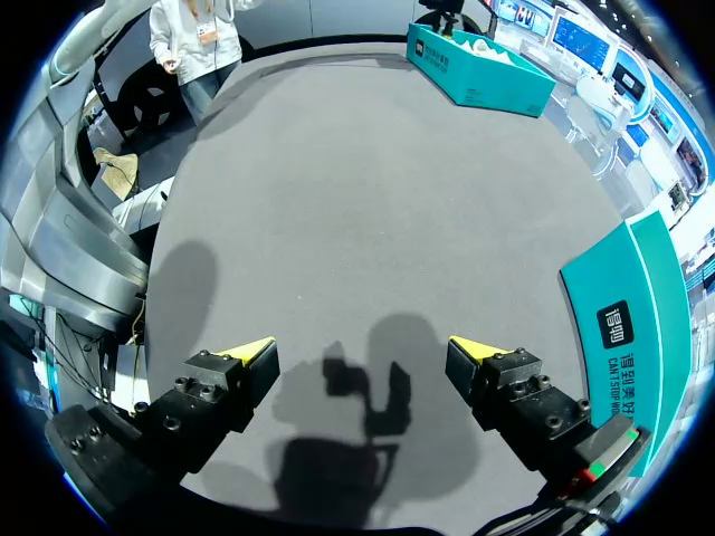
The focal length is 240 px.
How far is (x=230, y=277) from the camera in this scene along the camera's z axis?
10.25 inches

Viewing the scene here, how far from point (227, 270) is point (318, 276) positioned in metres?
0.121

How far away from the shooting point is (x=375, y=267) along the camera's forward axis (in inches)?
10.48

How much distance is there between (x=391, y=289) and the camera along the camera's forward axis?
0.255 metres

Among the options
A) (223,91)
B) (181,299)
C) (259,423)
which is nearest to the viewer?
(259,423)

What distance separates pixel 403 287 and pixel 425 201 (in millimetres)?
125

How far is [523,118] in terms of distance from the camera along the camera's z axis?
434 millimetres

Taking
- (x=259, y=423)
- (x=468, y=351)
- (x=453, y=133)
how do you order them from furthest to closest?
(x=453, y=133)
(x=259, y=423)
(x=468, y=351)

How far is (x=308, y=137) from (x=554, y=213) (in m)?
0.447

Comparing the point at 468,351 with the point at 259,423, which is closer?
the point at 468,351

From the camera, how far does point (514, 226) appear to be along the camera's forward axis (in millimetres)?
290

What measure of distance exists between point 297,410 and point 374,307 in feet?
0.454

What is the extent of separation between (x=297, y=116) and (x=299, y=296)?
361 mm

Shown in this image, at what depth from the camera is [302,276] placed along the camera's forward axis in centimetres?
26.2

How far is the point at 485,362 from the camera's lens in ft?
0.244

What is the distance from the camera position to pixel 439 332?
234mm

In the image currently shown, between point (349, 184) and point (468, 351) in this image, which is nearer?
point (468, 351)

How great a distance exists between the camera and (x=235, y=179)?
0.331 m

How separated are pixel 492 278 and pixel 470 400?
0.708ft

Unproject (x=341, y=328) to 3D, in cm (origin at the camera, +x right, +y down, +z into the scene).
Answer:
(-2.2, 7.4, 23.7)

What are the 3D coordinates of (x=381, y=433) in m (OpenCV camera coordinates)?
(0.019, 0.177, 0.189)

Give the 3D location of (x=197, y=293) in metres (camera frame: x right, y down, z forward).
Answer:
(-0.213, 0.046, 0.251)

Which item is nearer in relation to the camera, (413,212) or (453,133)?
(413,212)
